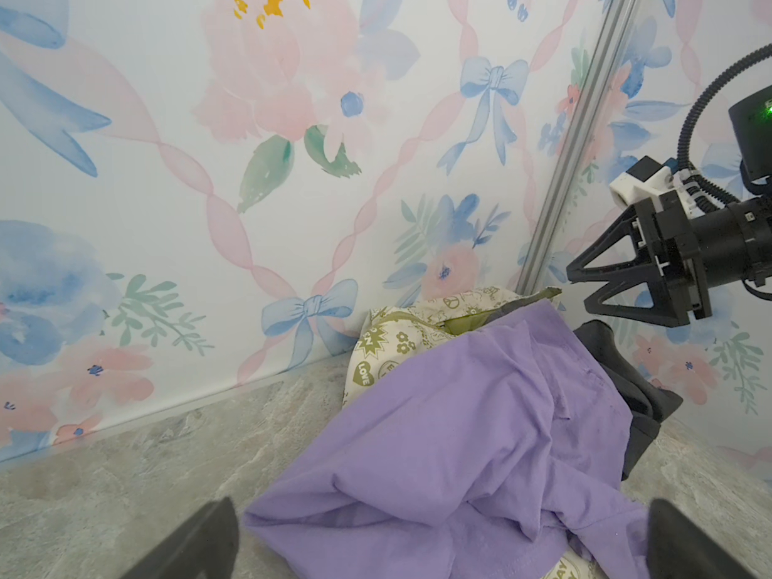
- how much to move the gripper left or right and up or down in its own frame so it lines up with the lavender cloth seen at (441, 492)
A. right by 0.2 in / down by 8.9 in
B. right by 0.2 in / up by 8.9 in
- A
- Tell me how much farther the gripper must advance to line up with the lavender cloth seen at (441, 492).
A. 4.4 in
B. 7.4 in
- B
